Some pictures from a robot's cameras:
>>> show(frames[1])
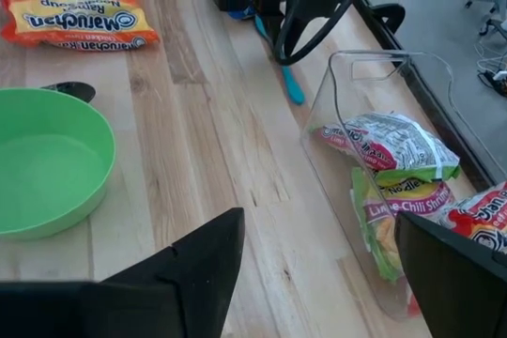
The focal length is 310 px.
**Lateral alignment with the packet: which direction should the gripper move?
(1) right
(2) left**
(2)

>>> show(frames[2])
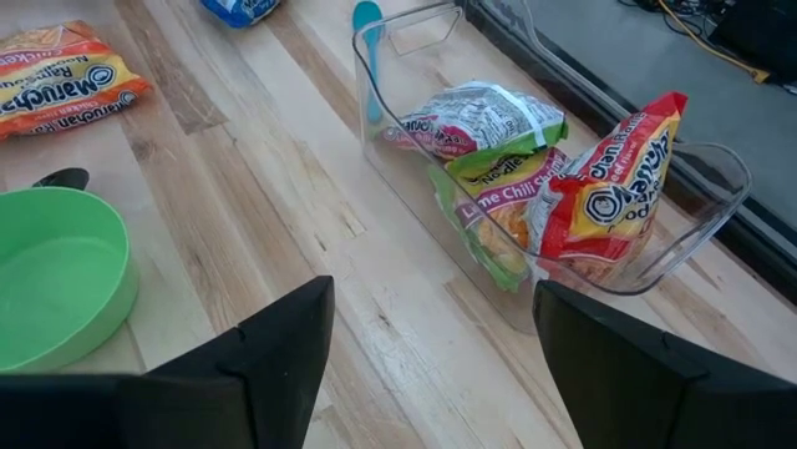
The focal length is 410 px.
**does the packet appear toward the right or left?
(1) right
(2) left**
(2)

